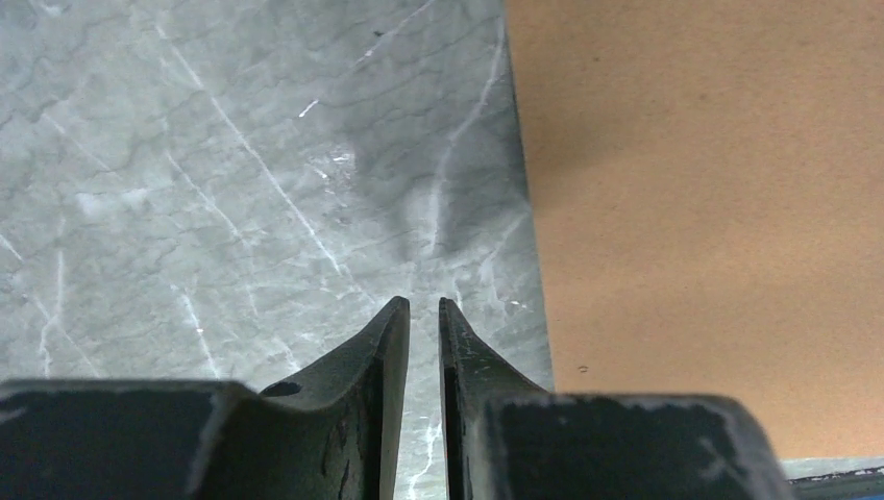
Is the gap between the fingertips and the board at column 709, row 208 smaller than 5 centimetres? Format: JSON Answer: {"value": false}
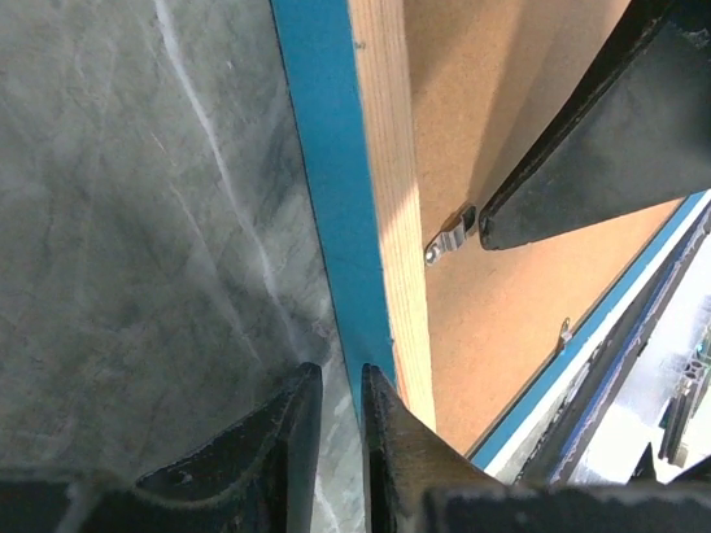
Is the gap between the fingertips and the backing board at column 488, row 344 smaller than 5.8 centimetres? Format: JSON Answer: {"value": false}
